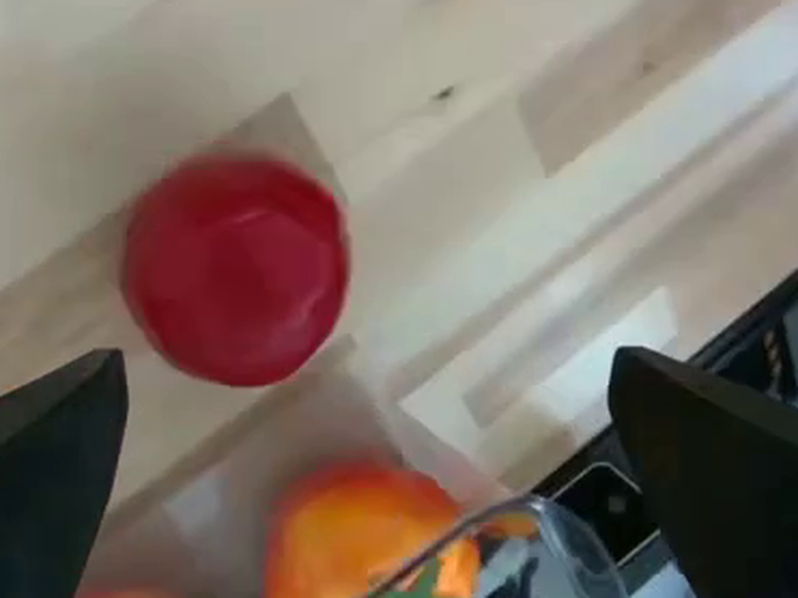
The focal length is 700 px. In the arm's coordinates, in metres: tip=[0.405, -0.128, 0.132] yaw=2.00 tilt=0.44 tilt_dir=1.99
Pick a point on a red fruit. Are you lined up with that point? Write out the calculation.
Red fruit: at (235, 259)
Spot straight below the gripper: (214, 240)
Gap right in the picture ≈ 0.005 m
Gap up in the picture ≈ -0.004 m
Picture right, in the arm's axes = (cos(yaw), sin(yaw)) = (cos(2.00), sin(2.00)) = (-0.416, 0.909)
Picture up, in the arm's axes = (-sin(yaw), cos(yaw)) = (-0.909, -0.416)
Move = gap right * picture right + gap up * picture up = 0.005 * (-0.416, 0.909) + (-0.004) * (-0.909, -0.416) = (0.002, 0.006) m
Target = tip + move = (0.405, -0.128) + (0.002, 0.006) = (0.407, -0.122) m
Distance to move = sqrt(0.002^2 + 0.006^2) = 0.006 m
Lined up (within 0.02 m)? 0.006 < 0.02, so yes
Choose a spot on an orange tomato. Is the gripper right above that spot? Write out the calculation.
Orange tomato: at (368, 510)
Spot straight below the gripper: (214, 240)
Gap right in the picture ≈ 0.050 m
Gap up in the picture ≈ -0.105 m
Picture right, in the arm's axes = (cos(yaw), sin(yaw)) = (cos(2.00), sin(2.00)) = (-0.416, 0.909)
Picture up, in the arm's axes = (-sin(yaw), cos(yaw)) = (-0.909, -0.416)
Move = gap right * picture right + gap up * picture up = 0.050 * (-0.416, 0.909) + (-0.105) * (-0.909, -0.416) = (0.075, 0.089) m
Target = tip + move = (0.405, -0.128) + (0.075, 0.089) = (0.480, -0.039) m
Distance to move = sqrt(0.075^2 + 0.089^2) = 0.116 m
Lined up (within 0.02 m)? 0.116 >= 0.02, so no
